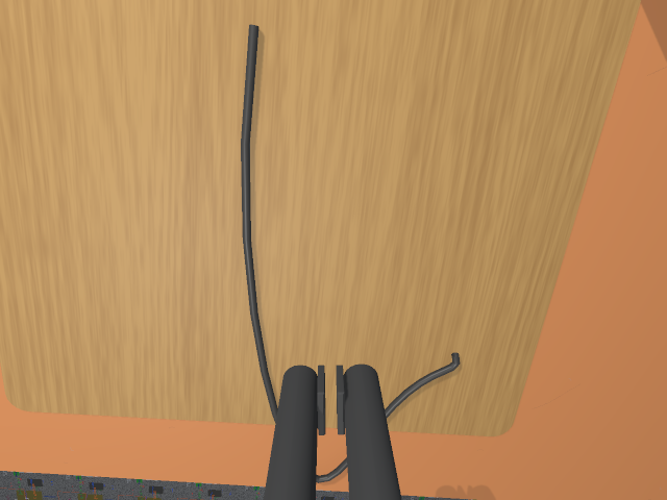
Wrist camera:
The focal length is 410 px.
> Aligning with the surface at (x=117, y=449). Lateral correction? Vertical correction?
left 13.7 cm; down 12.1 cm
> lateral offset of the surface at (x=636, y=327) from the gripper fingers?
right 19.0 cm
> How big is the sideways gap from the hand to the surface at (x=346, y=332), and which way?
right 1.0 cm
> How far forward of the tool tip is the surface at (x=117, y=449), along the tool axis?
9.5 cm
